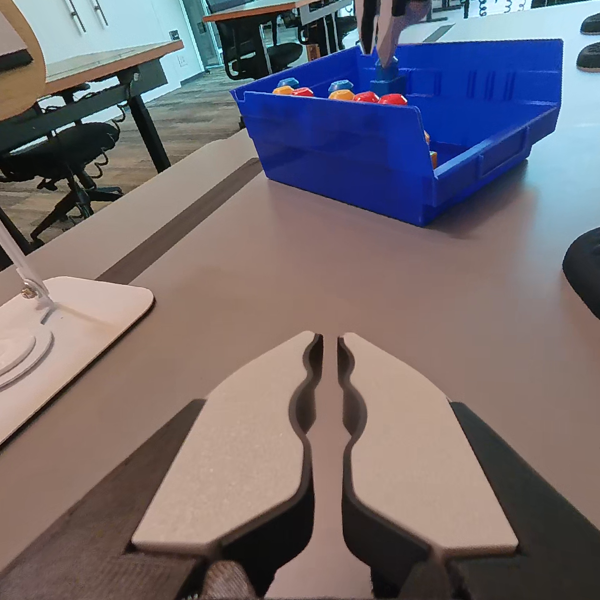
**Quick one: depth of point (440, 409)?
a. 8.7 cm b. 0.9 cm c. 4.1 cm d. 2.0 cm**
a

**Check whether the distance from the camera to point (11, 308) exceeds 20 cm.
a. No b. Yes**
b

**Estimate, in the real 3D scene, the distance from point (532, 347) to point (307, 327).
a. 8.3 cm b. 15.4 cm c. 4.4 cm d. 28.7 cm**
b

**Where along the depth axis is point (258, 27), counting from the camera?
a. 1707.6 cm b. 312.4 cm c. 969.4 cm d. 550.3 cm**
b

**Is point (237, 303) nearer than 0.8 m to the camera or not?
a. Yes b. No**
a

